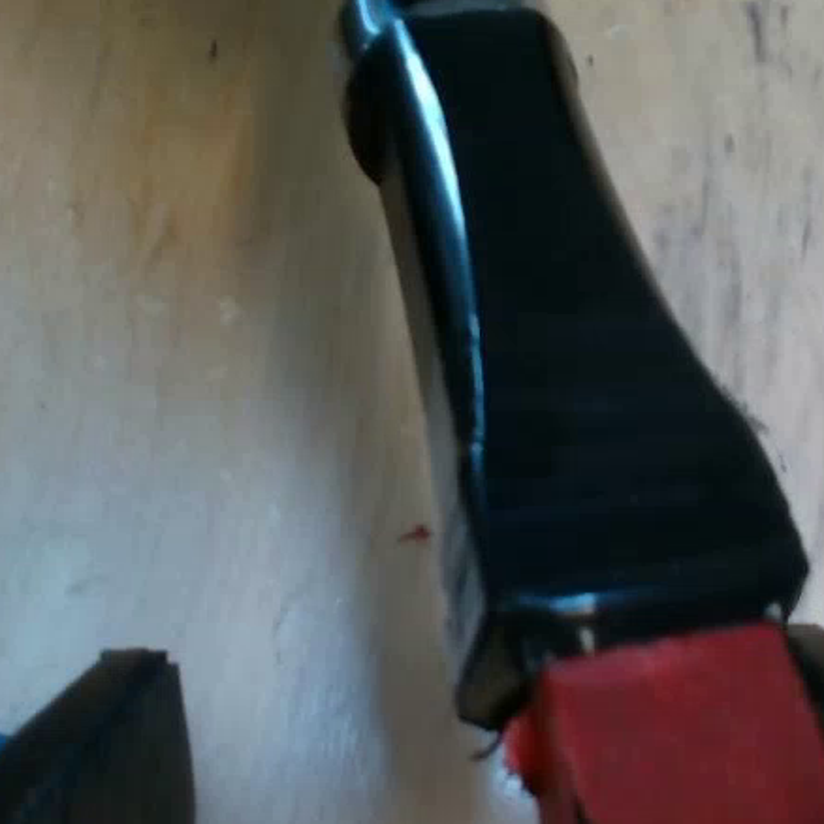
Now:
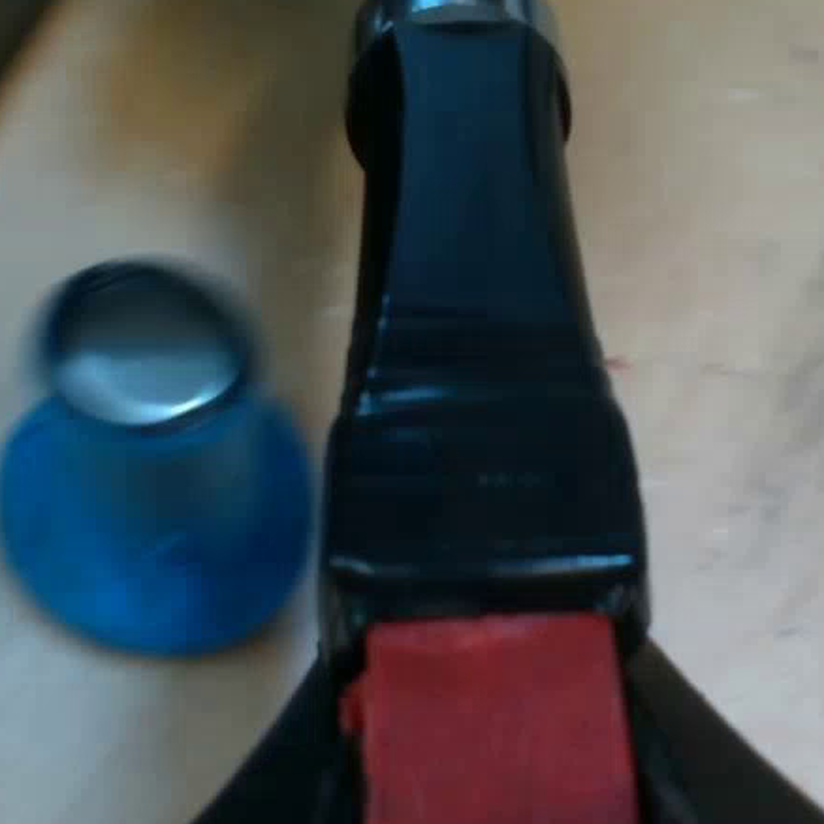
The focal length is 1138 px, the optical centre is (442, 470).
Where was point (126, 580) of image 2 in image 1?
out of view
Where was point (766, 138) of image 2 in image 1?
hidden
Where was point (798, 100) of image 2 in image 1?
hidden
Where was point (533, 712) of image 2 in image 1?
moved
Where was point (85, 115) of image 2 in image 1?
out of view
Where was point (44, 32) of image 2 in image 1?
out of view
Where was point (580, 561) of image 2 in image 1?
moved
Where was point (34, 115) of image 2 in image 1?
out of view
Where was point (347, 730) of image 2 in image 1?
on the gripper
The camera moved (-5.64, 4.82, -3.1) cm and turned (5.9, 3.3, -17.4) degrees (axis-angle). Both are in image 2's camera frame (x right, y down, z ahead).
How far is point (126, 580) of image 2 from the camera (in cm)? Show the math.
In image 1: out of view, so can't triangulate
Depth by eye ~ 17.2 cm
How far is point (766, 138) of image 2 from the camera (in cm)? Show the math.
In image 1: hidden, so can't triangulate
Depth by eye ~ 25.4 cm
